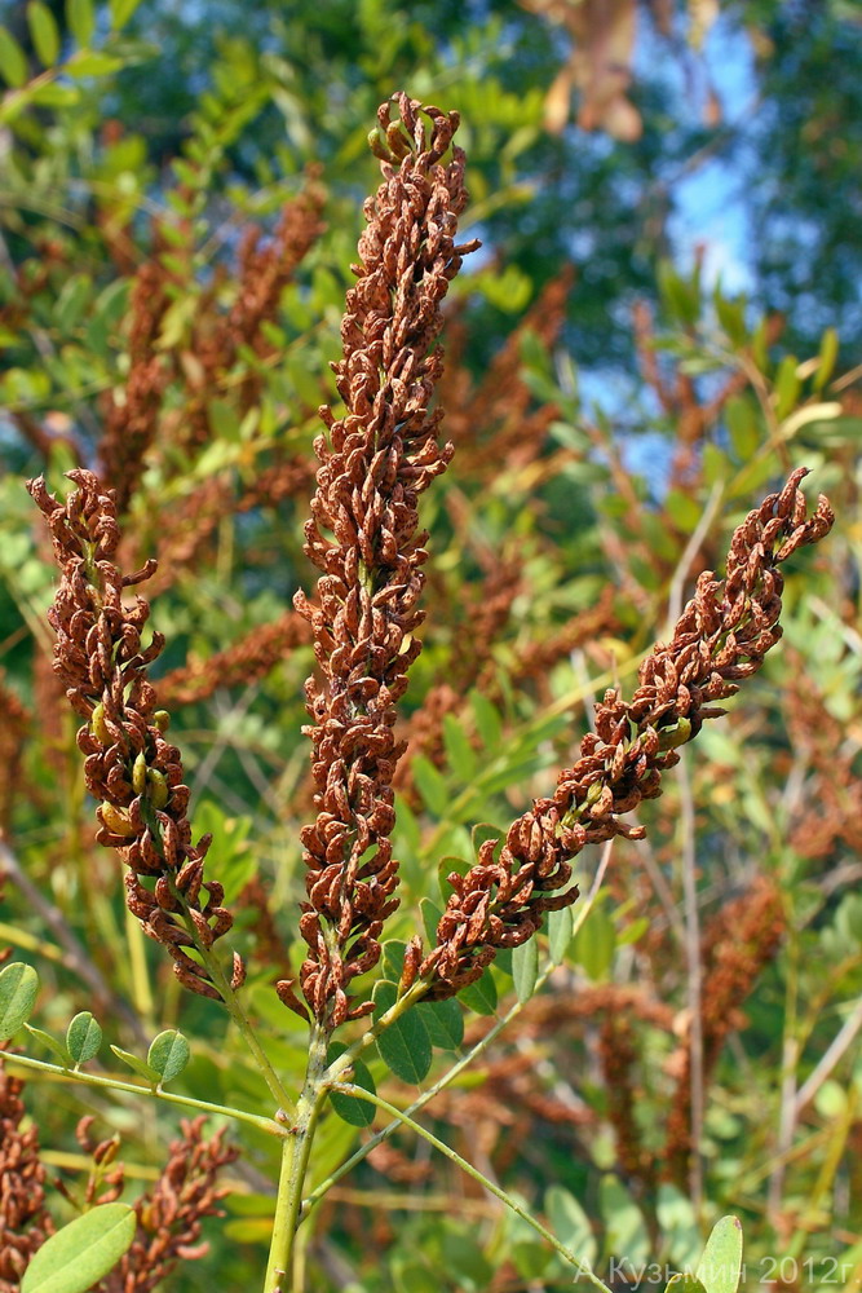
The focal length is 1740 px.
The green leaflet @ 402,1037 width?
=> approx. 0.3 in
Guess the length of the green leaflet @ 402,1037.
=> approx. 0.7 in
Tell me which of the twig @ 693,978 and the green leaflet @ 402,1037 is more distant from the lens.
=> the twig
